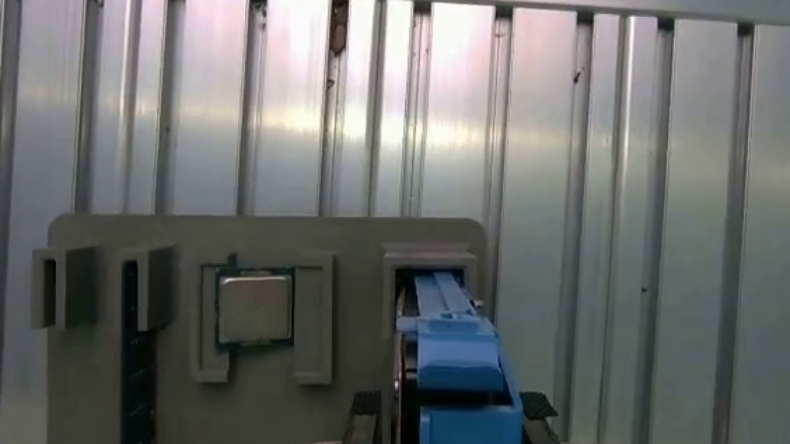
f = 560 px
Question: If a robot misplaced the square processor chip @ (254, 308) onto the disk's location, which direction in the image fixes it, right or left?
Answer: Left.

Question: Coming at the disk from the same side as the square processor chip @ (254, 308): is that the left or right in the camera image?
Answer: Left.

Question: If a ripple spread out evenly in all directions from the camera, which object would it pass second, the square processor chip @ (254, 308) or the disk?
Answer: The square processor chip.

Question: Would the disk take up more of the picture if it were relocated to the square processor chip @ (254, 308)'s position?
Answer: No.

